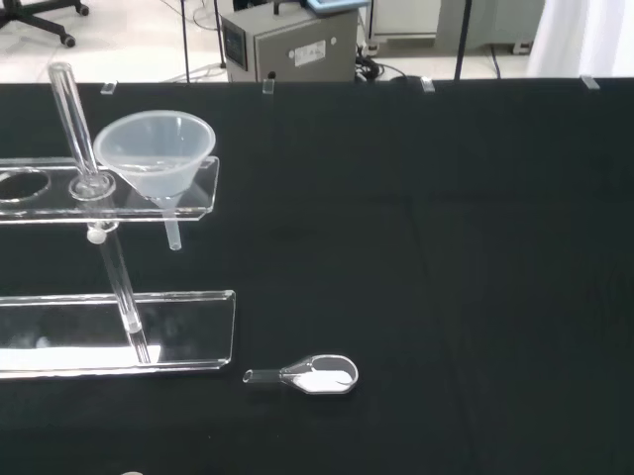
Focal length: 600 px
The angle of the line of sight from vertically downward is 49 deg.
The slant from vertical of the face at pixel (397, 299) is 90 deg.
